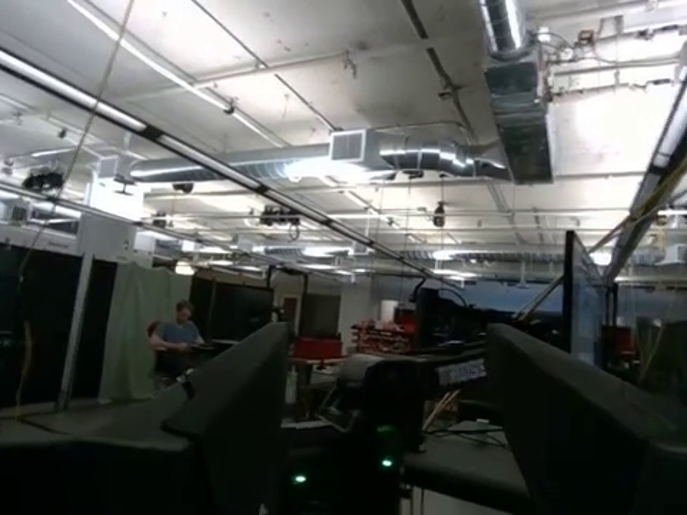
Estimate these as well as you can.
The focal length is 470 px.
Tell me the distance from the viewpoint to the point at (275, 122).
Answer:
12.3 ft.
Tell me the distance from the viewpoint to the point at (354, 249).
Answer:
16.8 ft.
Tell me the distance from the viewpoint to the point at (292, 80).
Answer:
10.5 ft.
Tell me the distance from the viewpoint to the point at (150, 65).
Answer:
10.2 ft.
